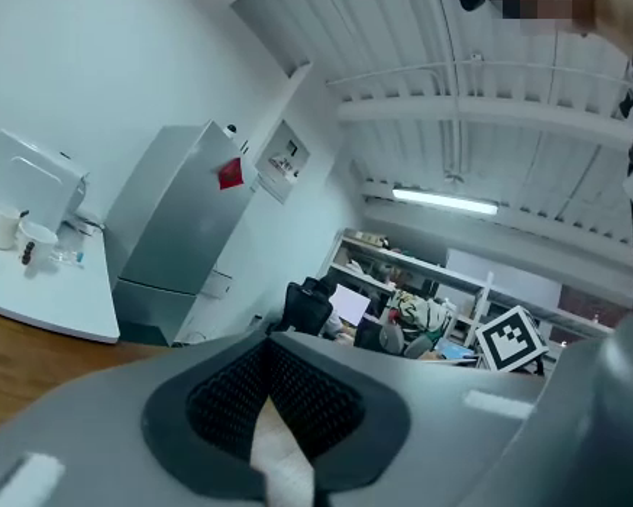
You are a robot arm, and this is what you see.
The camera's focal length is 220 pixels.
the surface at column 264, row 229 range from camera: 194.0 centimetres
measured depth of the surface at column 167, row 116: 103.2 centimetres
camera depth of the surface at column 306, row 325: 213.8 centimetres
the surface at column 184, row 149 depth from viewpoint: 80.1 centimetres
